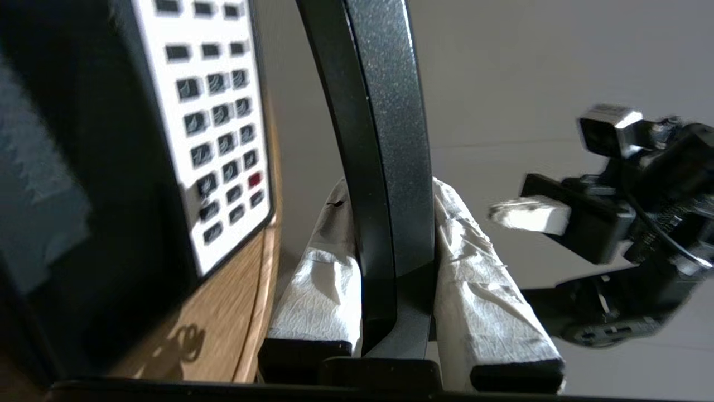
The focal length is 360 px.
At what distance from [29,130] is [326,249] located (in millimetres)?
102

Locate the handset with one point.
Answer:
(385,140)

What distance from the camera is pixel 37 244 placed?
0.119 meters

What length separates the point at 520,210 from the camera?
305mm

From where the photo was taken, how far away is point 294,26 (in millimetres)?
686

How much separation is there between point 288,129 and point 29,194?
27.59 inches

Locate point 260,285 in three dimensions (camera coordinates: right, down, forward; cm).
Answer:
(-7.9, 6.5, 29.8)

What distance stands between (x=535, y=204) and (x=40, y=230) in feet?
1.062

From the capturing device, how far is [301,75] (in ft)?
2.387

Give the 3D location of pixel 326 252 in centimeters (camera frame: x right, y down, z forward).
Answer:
(-0.8, 1.2, 9.7)

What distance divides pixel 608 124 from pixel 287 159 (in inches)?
25.50

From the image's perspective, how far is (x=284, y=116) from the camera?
30.77 inches

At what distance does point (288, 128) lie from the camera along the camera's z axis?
2.602 ft

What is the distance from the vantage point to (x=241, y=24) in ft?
0.661

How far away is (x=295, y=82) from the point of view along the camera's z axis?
738mm
